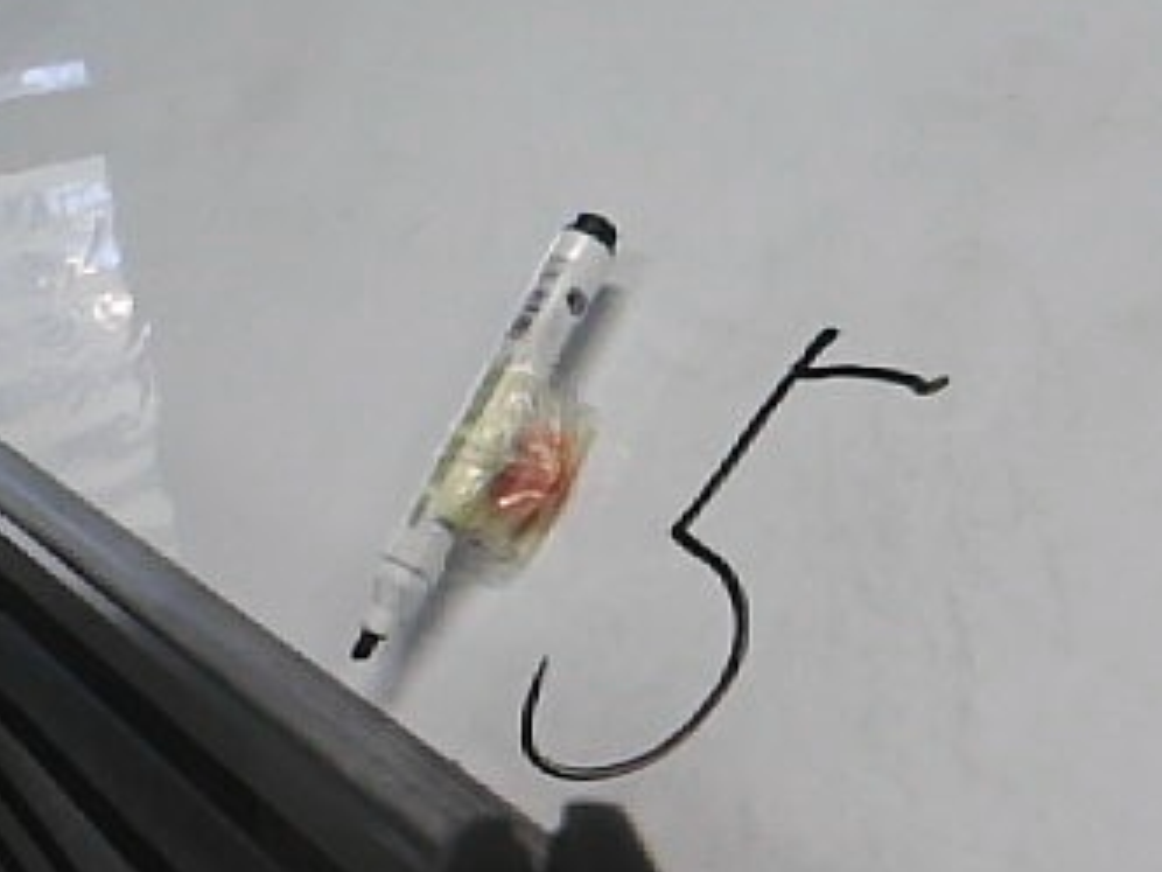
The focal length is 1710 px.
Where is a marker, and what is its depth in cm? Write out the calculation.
Pixel: (575, 267)
Opposite edges: (361, 659), (604, 217)
Span in the image = √((604 - 361)² + (659 - 217)²) = 504 px
Physical span ≈ 13.1 cm
Distance = focal length × physical span / span in the image = 1710 × 13.1 / 504 = 44.4 cm
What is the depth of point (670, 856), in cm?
36.4
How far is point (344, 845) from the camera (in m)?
0.445
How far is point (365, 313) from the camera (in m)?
0.532
